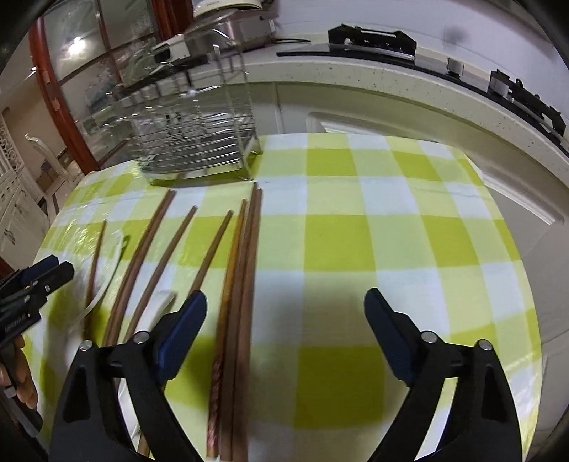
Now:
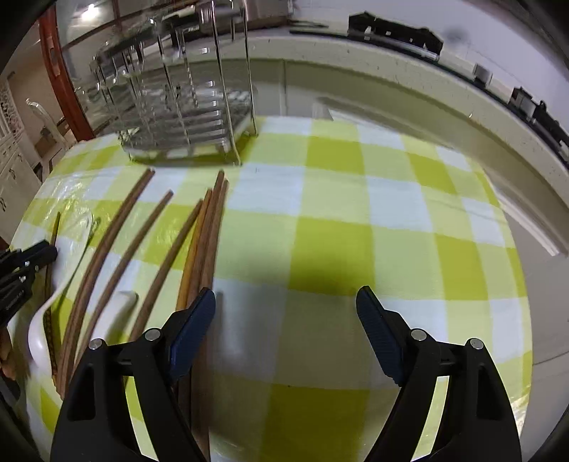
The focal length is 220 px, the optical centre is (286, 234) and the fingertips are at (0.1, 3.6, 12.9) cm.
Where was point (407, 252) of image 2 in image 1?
[399, 233]
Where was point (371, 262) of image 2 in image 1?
[370, 245]
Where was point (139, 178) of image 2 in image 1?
[163, 198]
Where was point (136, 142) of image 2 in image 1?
[156, 167]
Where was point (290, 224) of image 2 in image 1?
[300, 221]
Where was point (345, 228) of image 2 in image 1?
[345, 220]
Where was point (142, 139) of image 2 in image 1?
[161, 164]
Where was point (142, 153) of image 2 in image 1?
[162, 176]
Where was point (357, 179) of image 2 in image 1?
[351, 179]
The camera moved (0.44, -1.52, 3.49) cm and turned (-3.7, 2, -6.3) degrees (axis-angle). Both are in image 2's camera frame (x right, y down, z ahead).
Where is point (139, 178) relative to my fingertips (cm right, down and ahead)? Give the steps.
Match in image 1: (163, 198)
Lens distortion: too large to triangulate
Depth by eye ≈ 19.6 cm
Right of the camera ≈ -16.0 cm
Down from the camera ≈ -6.2 cm
From the fingertips = (right, down, depth) - fingertips = (-16.0, -6.2, 19.6) - (0.1, 3.6, 12.9) = (-16.1, -9.8, 6.7) cm
Would the fingertips close on that exact spot? no
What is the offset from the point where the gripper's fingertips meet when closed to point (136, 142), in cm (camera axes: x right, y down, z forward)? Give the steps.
Match in image 1: (156, 167)
Lens distortion: too large to triangulate
Depth by eye ≈ 17.9 cm
Right of the camera ≈ -15.9 cm
Down from the camera ≈ -9.8 cm
From the fingertips = (right, down, depth) - fingertips = (-15.9, -9.8, 17.9) - (0.1, 3.6, 12.9) = (-16.0, -13.4, 5.0) cm
Would the fingertips close on that exact spot? no
